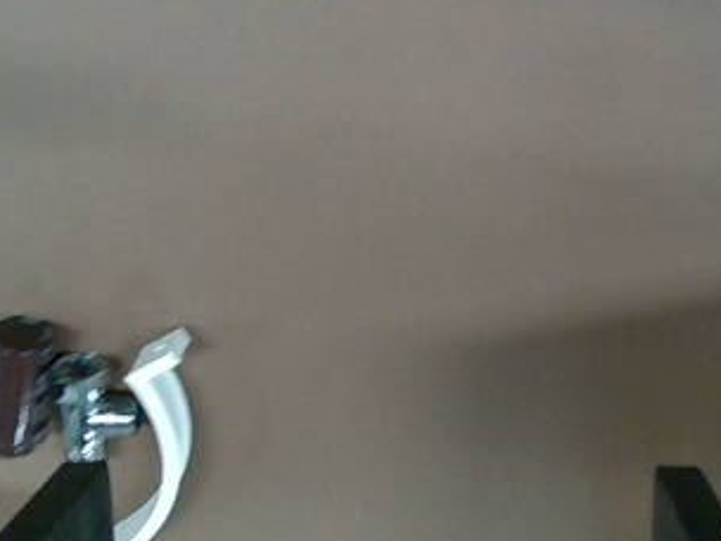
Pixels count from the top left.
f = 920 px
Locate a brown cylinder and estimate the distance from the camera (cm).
(x=15, y=380), 44.0cm
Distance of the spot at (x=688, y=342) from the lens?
45.2cm
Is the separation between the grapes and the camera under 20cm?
I can't see the grapes here.
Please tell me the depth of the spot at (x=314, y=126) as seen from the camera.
40.6cm
